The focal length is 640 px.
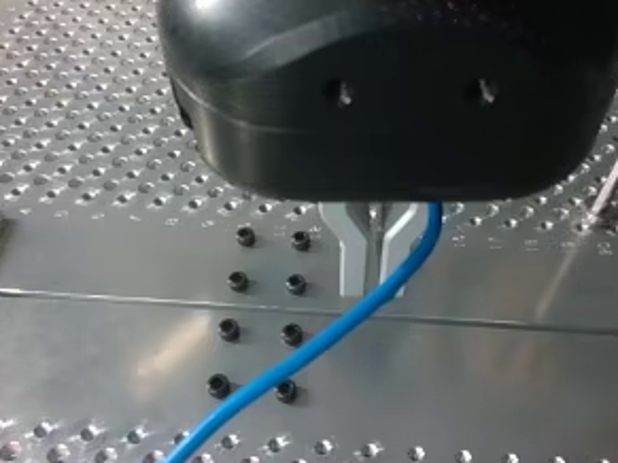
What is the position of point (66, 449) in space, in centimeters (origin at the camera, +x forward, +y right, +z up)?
(27.2, -10.2, -9.2)

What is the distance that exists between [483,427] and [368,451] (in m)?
0.05

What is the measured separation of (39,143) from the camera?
401 mm

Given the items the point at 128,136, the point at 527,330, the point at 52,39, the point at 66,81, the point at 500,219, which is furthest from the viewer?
the point at 52,39

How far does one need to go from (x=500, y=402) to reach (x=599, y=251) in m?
0.12

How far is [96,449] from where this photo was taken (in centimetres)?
27.3

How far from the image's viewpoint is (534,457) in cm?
27.3

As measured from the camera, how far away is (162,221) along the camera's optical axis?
360 millimetres

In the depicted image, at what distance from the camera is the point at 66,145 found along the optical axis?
15.73 inches

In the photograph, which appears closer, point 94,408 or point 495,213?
point 94,408

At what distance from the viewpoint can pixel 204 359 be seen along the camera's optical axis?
30.2 cm

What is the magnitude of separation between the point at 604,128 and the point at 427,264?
0.576 ft

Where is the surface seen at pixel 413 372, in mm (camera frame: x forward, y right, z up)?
(299, 49, -66)

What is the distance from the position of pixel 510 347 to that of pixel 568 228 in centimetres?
9.3

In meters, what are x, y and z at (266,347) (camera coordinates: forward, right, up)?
(0.307, -0.020, -0.055)

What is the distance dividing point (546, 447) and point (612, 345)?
69mm

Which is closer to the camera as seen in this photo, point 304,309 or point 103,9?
point 304,309

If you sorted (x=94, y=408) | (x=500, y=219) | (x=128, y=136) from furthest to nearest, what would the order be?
(x=128, y=136)
(x=500, y=219)
(x=94, y=408)

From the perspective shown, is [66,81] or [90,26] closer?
[66,81]

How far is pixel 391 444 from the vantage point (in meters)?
0.28

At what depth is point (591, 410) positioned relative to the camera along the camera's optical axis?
0.946ft

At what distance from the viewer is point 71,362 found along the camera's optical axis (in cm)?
30.0

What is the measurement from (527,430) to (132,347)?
0.18m
